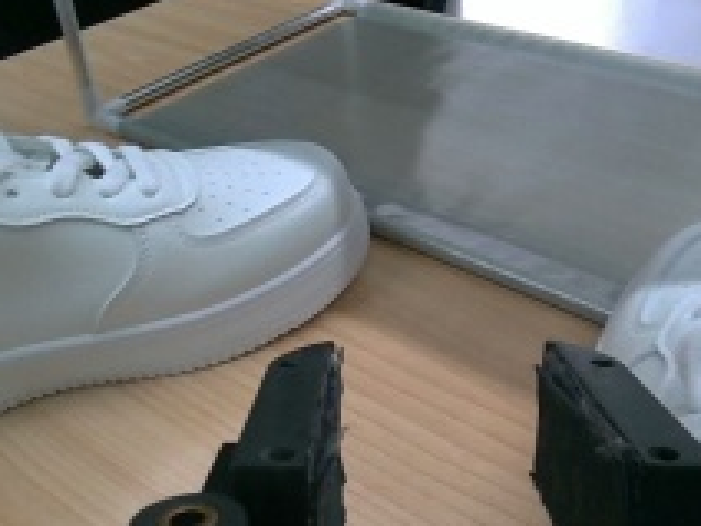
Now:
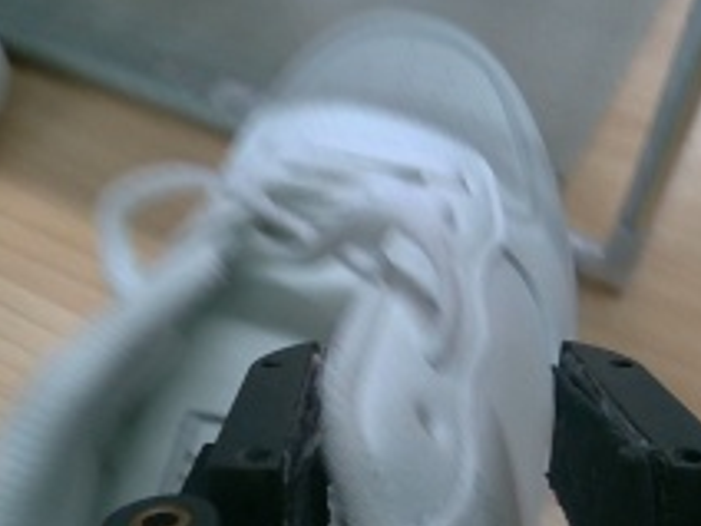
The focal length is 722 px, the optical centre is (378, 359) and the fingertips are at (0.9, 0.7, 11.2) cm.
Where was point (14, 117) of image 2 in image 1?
[365, 274]
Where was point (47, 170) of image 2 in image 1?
[397, 318]
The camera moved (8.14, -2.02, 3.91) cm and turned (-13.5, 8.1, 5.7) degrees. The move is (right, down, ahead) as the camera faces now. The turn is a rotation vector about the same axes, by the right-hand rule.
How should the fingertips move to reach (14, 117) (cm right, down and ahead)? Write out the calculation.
In image 1: (365, 274)
Lens distortion: small
With the camera's turn undone = (365, 274) rotated by (13.5, -8.1, -5.7) degrees = (240, 98)
Shift in x = 240 - 14 = 226 px
Pixels from centre = 240 - 378 = -138 px
Depth = (focal length × move right - pixels from centre × move ahead) / shift = (722 × 8.14 - (-138) × 3.91) / 226 = (5877.08 - (-539.58)) / 226 = 6416.66 / 226 = 28.4 cm
Right of the camera ≈ -14.5 cm
Down from the camera ≈ -9.6 cm
From the fingertips = (right, down, depth) - fingertips = (-14.5, -9.6, 28.4) - (0.9, 0.7, 11.2) = (-15.4, -10.3, 17.2) cm
Would closing now pinch that exact spot? no
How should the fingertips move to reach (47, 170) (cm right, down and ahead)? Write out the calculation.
In image 1: (397, 318)
Lens distortion: small
With the camera's turn undone = (397, 318) rotated by (13.5, -8.1, -5.7) degrees = (280, 144)
Shift in x = 280 - 47 = 233 px
Pixels from centre = 280 - 378 = -98 px
Depth = (focal length × move right - pixels from centre × move ahead) / shift = (722 × 8.14 - (-98) × 3.91) / 233 = (5877.08 - (-383.18)) / 233 = 6260.26 / 233 = 26.9 cm
Right of the camera = (x - centre x) × depth / focal length = (47 - 378) × 26.9 / 722 = -12.3 cm
Down from the camera = (y - centre y) × depth / focal length = (170 - 359) × 26.9 / 722 = -7.0 cm
From the fingertips = (right, down, depth) - fingertips = (-12.3, -7.0, 26.9) - (0.9, 0.7, 11.2) = (-13.2, -7.7, 15.7) cm
Would closing now pinch that exact spot? no
